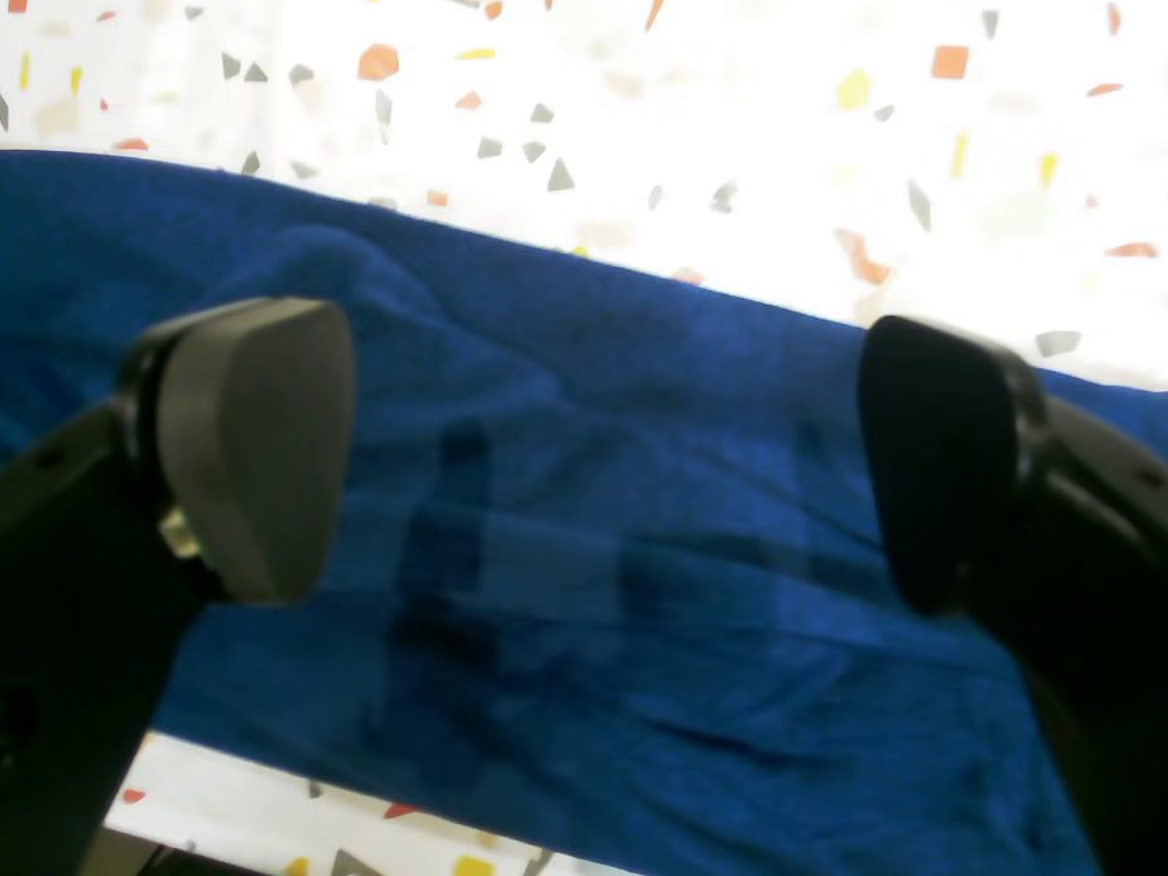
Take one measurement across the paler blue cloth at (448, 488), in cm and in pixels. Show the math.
Real span ≈ 18.3 cm
Opposite edges: (372, 792), (510, 244)
Span in pixels = √((510 - 372)² + (792 - 244)²) = 565 px
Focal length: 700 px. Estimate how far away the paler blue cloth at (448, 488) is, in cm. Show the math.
Distance from the camera = focal length · real span / span in pixels = 700 · 18.3 / 565 = 22.7 cm
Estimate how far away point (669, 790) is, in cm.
20.8
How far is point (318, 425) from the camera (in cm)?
8.4
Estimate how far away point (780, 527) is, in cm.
20.2
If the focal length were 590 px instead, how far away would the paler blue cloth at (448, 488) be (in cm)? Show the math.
Distance from the camera = focal length · real span / span in pixels = 590 · 18.3 / 565 = 19.1 cm
